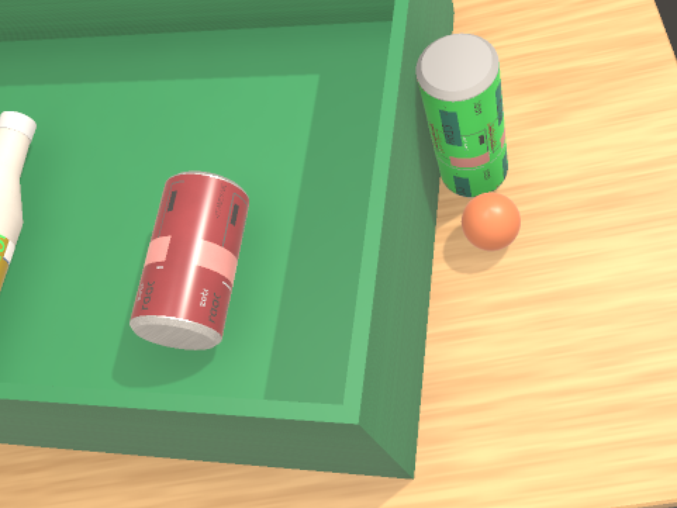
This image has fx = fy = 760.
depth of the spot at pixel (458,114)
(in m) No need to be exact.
It's 0.48 meters away.
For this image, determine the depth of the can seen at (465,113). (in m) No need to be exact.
The can seen at (465,113) sits about 0.48 meters away.
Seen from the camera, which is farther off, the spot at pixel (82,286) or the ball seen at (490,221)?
Probably the spot at pixel (82,286).
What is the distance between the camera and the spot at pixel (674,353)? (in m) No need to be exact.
That's 0.50 meters.
